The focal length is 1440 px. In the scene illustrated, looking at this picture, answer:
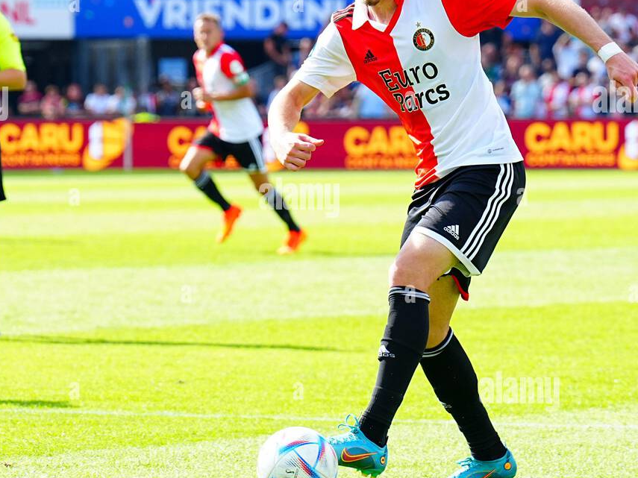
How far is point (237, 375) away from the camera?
8.38m

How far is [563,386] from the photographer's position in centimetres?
809

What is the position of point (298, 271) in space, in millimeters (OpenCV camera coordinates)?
(-201, 316, 13883)

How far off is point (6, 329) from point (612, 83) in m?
5.82

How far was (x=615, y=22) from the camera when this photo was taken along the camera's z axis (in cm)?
3546

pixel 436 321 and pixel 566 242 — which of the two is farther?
pixel 566 242

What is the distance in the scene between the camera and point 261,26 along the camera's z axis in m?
35.3

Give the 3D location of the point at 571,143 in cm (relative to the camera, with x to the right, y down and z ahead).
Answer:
(583, -220, 3329)

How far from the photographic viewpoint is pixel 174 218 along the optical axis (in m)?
20.3

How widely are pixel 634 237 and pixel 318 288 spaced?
5929 millimetres

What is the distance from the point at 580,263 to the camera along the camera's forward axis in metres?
14.6

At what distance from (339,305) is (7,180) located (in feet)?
60.7

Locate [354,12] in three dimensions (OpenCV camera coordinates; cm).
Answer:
(15, -92, 583)

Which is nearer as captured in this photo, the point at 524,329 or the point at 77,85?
the point at 524,329

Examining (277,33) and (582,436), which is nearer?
(582,436)

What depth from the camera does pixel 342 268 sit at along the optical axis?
14170 millimetres

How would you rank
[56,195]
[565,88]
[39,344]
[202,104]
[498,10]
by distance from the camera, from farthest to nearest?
[565,88] → [56,195] → [202,104] → [39,344] → [498,10]

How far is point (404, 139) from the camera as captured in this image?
3277 cm

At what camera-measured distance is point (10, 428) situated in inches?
264

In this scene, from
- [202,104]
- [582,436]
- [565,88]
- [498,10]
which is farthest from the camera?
[565,88]

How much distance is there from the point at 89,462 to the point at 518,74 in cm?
2940

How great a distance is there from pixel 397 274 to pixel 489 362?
3.63 metres

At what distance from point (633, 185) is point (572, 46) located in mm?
9210
